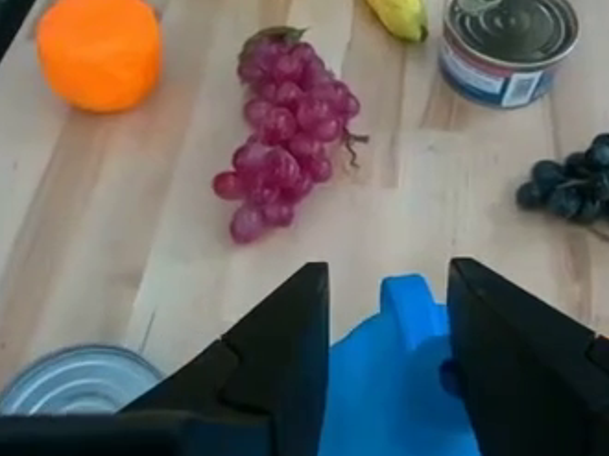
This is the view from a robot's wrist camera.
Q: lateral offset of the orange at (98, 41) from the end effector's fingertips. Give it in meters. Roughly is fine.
Left 0.15 meters
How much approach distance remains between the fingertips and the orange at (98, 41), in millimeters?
255 millimeters
